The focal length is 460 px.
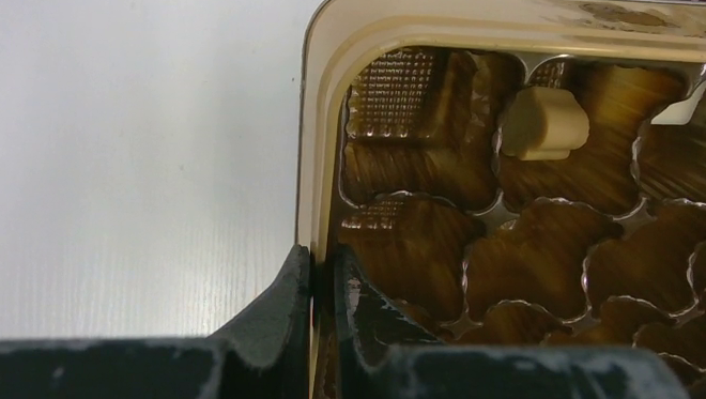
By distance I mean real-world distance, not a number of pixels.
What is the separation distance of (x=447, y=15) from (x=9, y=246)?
30.7 cm

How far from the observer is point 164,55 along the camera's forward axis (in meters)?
0.312

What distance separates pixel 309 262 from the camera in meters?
0.123

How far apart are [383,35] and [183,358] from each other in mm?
90

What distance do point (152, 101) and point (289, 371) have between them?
0.308 m

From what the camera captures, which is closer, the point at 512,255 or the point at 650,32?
the point at 650,32

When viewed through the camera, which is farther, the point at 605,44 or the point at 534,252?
the point at 534,252

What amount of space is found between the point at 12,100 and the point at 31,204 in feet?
0.241

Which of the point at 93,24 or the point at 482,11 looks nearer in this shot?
the point at 482,11

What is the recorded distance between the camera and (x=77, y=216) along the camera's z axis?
0.955ft

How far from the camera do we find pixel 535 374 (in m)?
0.033

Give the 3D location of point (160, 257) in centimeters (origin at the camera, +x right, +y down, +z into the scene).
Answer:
(-12.5, 3.8, 29.4)

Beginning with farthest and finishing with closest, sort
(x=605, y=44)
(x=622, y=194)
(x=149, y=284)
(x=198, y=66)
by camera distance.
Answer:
1. (x=198, y=66)
2. (x=149, y=284)
3. (x=622, y=194)
4. (x=605, y=44)

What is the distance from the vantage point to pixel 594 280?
0.646 ft

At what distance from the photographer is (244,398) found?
0.037m

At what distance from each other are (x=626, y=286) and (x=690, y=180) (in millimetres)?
48

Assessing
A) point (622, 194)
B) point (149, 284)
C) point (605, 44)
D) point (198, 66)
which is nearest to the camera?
point (605, 44)

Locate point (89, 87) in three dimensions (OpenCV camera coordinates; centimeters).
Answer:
(-18.0, -7.6, 30.3)

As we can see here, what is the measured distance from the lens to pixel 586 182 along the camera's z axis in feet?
0.625

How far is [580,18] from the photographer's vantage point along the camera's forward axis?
0.393 ft

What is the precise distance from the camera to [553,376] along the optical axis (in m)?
0.033

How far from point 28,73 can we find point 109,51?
0.056 metres

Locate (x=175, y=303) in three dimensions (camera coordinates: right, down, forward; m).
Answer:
(-0.114, 0.067, 0.291)
